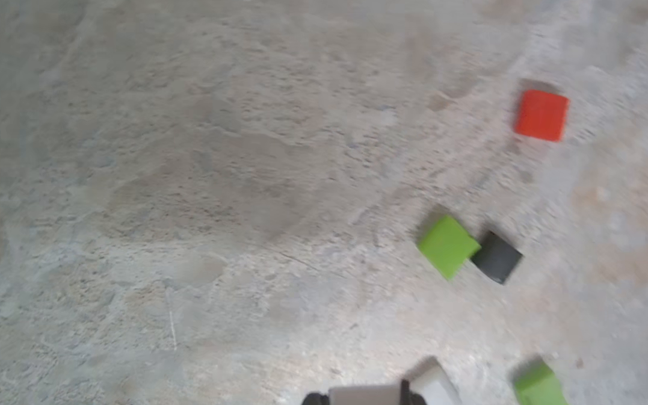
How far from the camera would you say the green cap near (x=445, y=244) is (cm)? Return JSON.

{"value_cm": 15}

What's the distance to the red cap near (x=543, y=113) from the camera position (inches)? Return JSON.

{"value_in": 6}

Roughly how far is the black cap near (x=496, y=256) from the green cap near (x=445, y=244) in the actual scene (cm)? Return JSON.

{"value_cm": 2}

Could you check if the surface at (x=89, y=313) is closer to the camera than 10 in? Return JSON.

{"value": true}

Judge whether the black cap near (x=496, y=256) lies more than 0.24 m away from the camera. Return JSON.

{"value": false}

